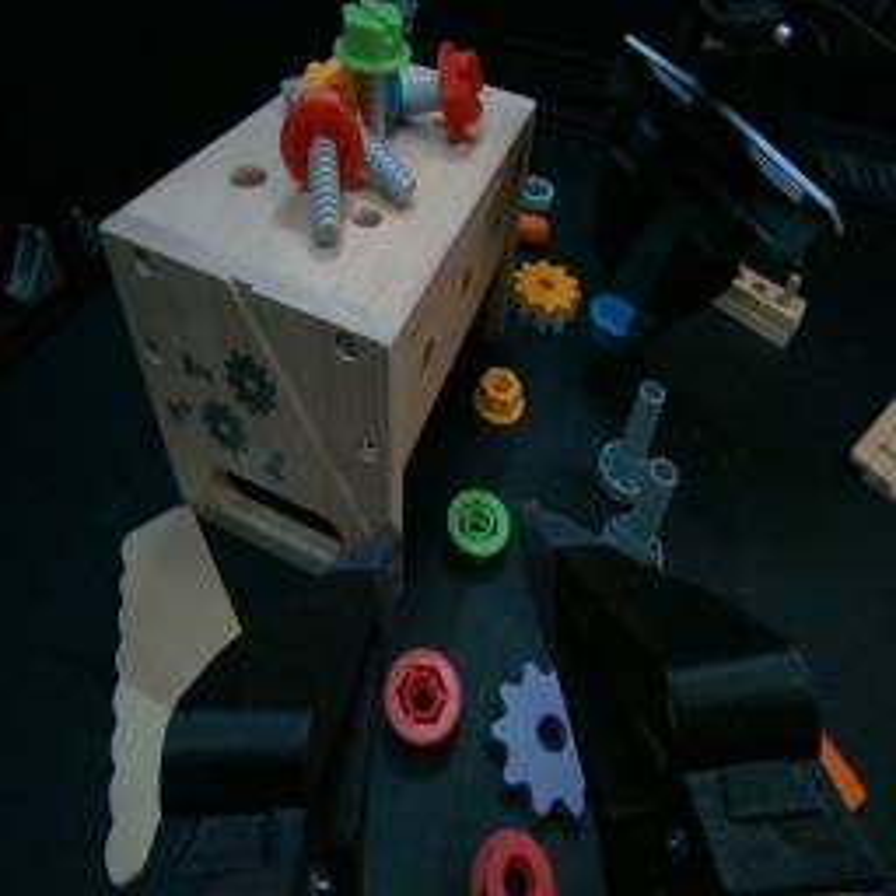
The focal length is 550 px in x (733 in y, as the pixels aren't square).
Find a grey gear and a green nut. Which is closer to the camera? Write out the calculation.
Grey gear: pixel (530, 736), depth: about 21.9 cm
Green nut: pixel (474, 526), depth: about 27.9 cm
Compare the depths: 21.9 < 27.9
Closer: grey gear
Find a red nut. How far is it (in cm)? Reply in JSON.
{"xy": [421, 691], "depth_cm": 23.1}
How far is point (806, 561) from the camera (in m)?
0.290
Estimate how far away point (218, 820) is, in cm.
6.2
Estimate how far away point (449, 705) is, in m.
0.220
